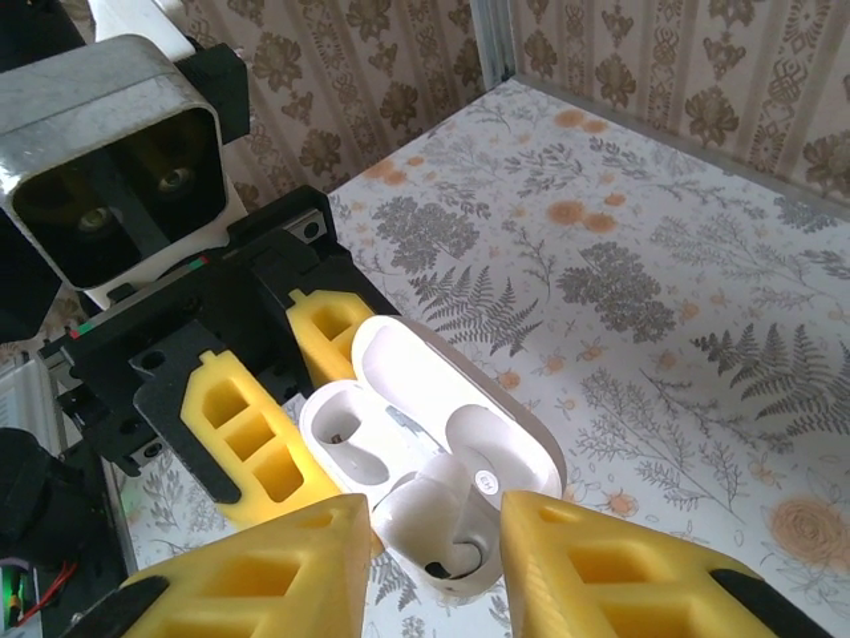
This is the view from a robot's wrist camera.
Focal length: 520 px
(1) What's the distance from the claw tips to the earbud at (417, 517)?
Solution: Around 13mm.
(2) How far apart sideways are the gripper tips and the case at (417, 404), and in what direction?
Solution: 4mm to the left.
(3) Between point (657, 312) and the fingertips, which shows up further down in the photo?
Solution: The fingertips.
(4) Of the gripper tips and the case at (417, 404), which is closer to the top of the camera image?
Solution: The case at (417, 404).
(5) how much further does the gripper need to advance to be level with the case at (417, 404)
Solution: Around 31mm.
